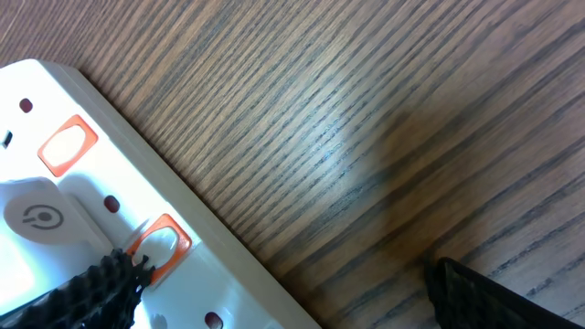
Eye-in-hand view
Is the TCP nearer the red switch located at (157, 246) or the socket located at (82, 210)?
The red switch.

